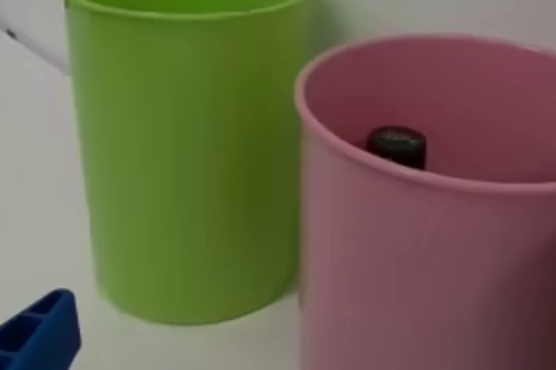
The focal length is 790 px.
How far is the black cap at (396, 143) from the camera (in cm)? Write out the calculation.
Actual size ≈ 3.2 cm
Opposite edges: (369, 134), (424, 153)
Apparent size = √((424 − 369)² + (153 − 134)²) = 58 px
Depth = focal length × actual size ÷ apparent size = 790 × 3.2 ÷ 58 = 43.6 cm
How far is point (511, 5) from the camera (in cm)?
45.5
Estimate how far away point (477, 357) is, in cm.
32.1
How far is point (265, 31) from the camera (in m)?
0.464
